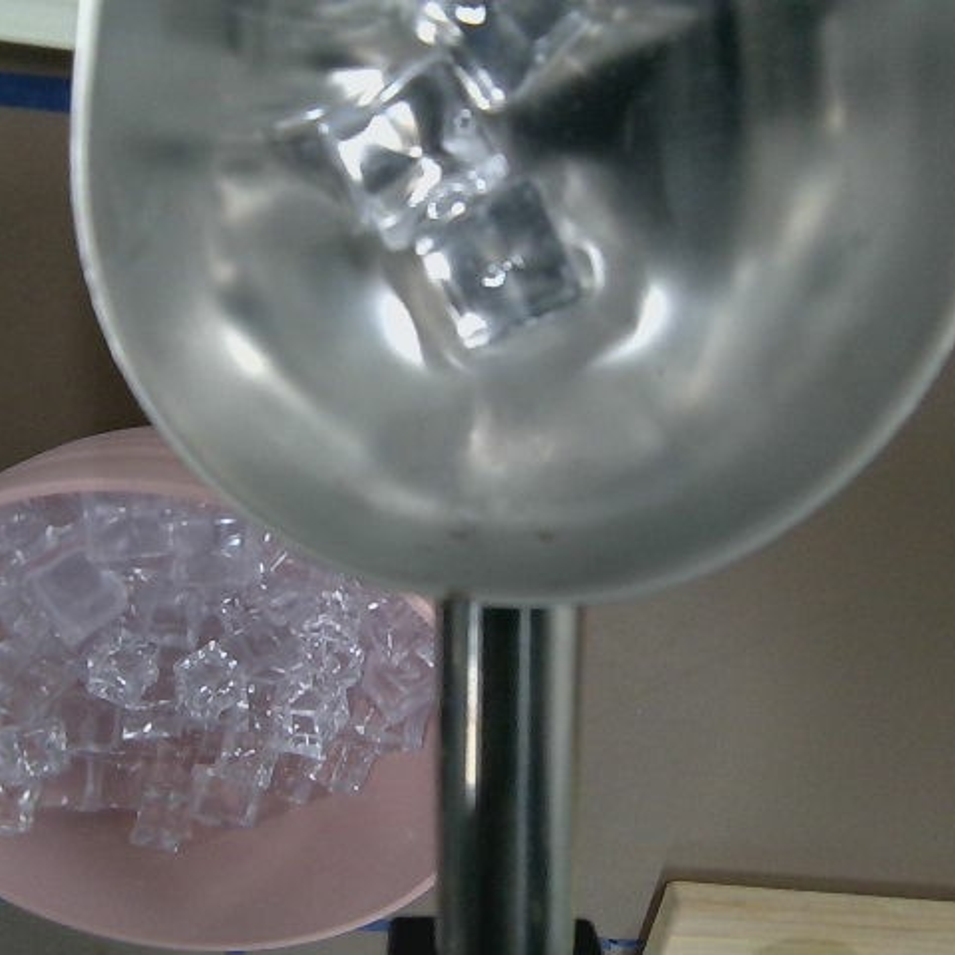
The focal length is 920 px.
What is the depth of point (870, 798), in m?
0.42
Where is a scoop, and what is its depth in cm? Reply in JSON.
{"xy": [766, 180], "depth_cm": 13.7}
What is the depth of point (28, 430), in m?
0.33
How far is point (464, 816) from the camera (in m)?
0.11
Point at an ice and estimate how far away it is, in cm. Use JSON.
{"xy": [498, 263], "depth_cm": 13.7}
